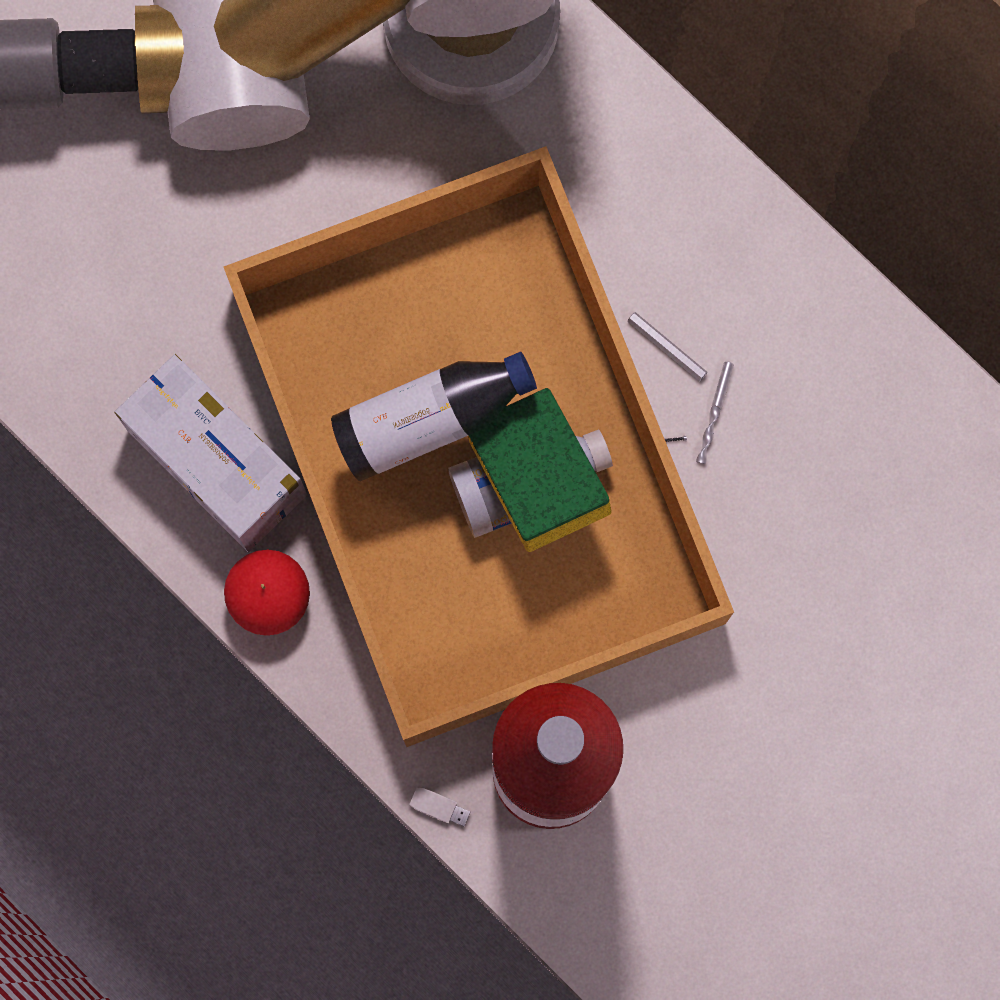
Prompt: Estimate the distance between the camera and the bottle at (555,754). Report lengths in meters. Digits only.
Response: 1.72

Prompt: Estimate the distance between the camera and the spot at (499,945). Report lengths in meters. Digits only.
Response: 2.67

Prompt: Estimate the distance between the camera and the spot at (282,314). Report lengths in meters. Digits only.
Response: 2.09

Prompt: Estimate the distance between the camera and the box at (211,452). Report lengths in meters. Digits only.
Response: 1.99

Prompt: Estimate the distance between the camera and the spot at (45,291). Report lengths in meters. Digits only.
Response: 2.09

